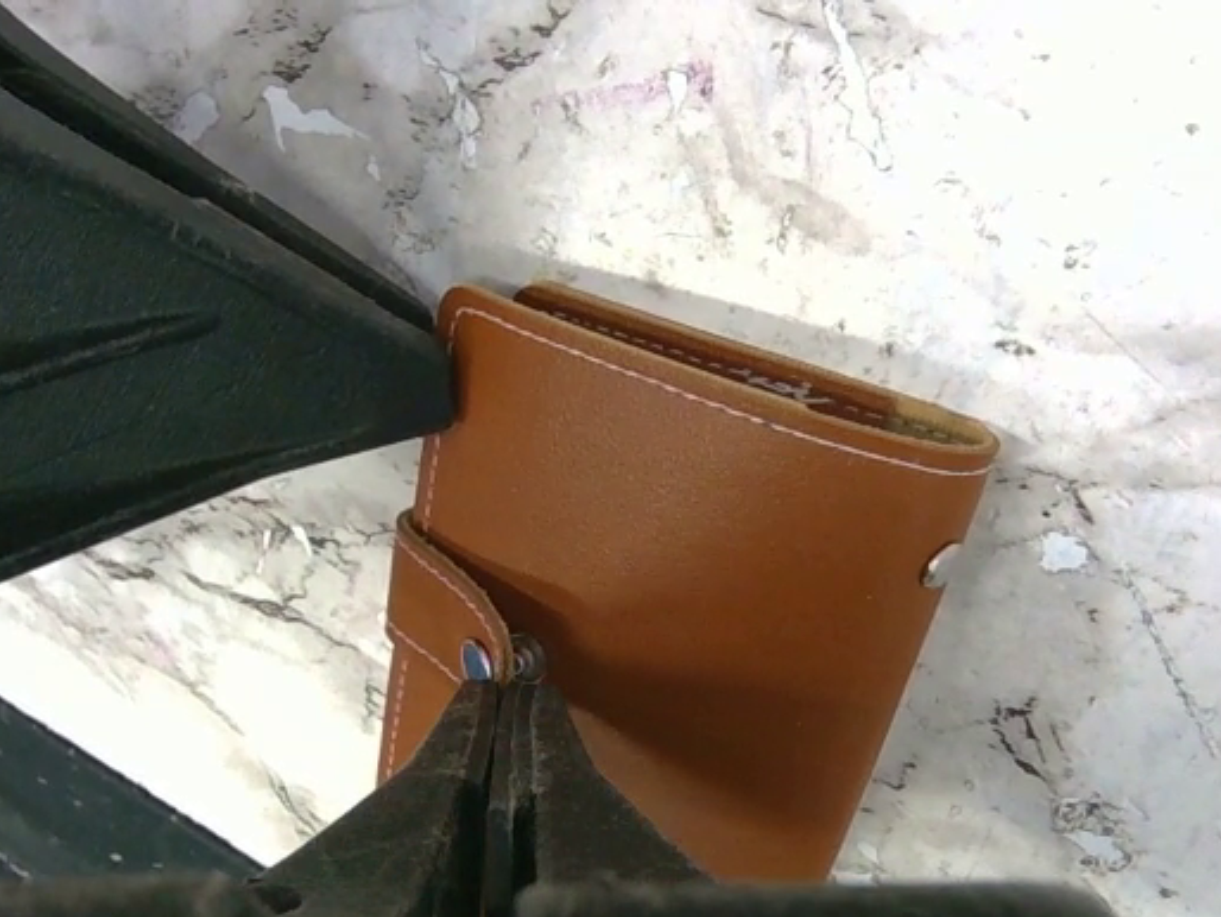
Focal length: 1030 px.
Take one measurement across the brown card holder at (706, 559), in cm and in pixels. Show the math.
Physical size ≈ 8.1 cm
Opposite edges: (402, 514), (916, 660)
Size in pixels = √((916 − 402)² + (660 − 514)²) = 534 px
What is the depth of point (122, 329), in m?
0.13
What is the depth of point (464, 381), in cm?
14.9
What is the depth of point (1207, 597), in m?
0.12
